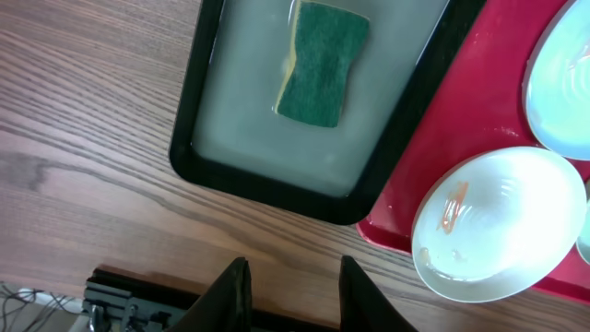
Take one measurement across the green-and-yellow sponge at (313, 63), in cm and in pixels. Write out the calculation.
Actual size ≈ 4.8 cm
Opposite edges: (290, 57), (348, 72)
Size in the image = √((348 − 290)² + (72 − 57)²) = 60 px
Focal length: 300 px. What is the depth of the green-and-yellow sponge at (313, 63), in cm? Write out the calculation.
Distance from the camera = focal length × actual size / size in the image = 300 × 4.8 / 60 = 24.0 cm
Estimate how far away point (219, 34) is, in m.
0.24
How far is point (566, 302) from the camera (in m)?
0.40
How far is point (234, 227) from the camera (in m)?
0.33
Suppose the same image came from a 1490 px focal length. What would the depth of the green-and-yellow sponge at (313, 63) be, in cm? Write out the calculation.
Distance from the camera = focal length × actual size / size in the image = 1490 × 4.8 / 60 = 119.2 cm
